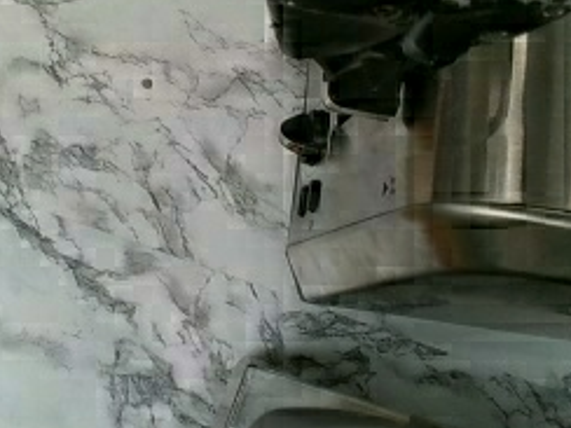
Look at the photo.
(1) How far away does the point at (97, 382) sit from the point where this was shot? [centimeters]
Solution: 36.6 centimeters
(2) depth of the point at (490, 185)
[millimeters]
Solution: 244 millimeters
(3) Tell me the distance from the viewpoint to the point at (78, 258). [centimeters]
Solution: 37.3 centimeters
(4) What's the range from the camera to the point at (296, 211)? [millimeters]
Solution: 371 millimeters
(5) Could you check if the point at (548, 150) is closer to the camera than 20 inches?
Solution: yes
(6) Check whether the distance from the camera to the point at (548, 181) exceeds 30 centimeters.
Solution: no
